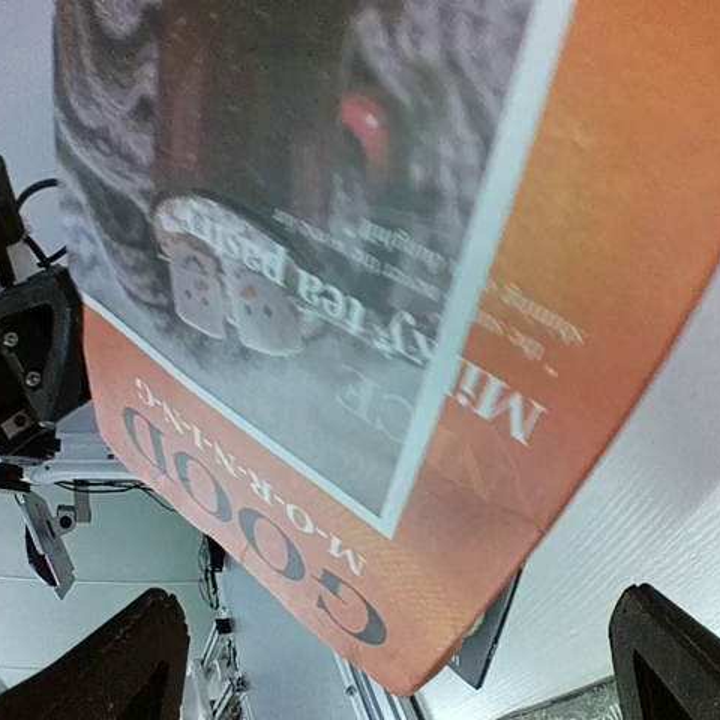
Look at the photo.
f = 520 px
The remaining forward travel before the fingers are even with the cover seen at (399,246) is 3.0 cm.
In the gripper's camera frame, the direction toward the cover seen at (399,246) is up.
With respect to the gripper tips, the lateral displacement of the cover seen at (399,246) is 0.3 cm to the left.
